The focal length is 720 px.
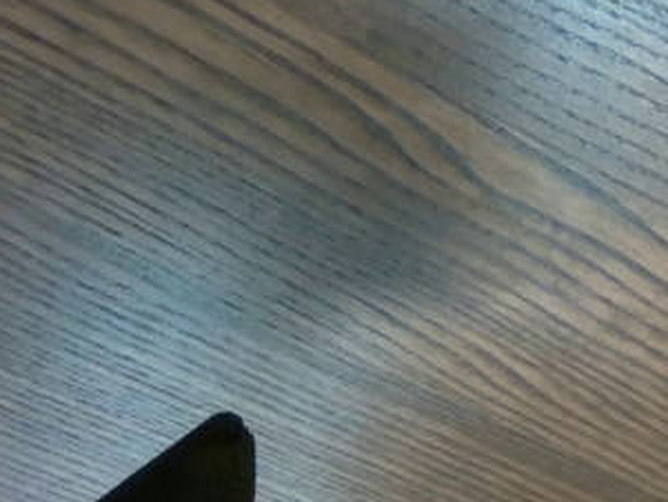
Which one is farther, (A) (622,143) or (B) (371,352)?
(B) (371,352)

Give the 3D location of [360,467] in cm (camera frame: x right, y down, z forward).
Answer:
(0.8, 6.1, 21.2)

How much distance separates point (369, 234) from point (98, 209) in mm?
64

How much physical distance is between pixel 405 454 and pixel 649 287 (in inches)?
3.27

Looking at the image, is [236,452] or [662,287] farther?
[662,287]

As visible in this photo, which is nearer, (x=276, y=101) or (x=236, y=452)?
(x=236, y=452)

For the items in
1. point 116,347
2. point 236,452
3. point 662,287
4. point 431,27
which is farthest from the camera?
point 116,347

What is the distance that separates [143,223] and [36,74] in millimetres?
40

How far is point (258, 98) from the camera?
17.0 centimetres

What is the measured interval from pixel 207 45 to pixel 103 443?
0.374ft

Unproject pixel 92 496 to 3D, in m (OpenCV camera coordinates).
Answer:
(-0.066, 0.068, 0.223)

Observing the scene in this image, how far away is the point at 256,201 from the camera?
18.0 cm

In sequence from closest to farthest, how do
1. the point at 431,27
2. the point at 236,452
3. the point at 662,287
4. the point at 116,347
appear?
the point at 236,452
the point at 431,27
the point at 662,287
the point at 116,347

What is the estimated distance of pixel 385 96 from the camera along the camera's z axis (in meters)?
0.166

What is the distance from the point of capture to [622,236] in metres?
0.174

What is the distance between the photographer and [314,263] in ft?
0.610

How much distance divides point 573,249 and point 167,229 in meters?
0.101

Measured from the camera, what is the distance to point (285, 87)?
0.168 metres

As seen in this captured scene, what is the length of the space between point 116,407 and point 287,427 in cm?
4.5

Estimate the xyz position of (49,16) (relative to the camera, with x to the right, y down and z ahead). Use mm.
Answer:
(-61, -51, 167)

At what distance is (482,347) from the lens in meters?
0.192

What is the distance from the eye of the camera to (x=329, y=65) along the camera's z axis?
6.48 inches

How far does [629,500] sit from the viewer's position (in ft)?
0.688
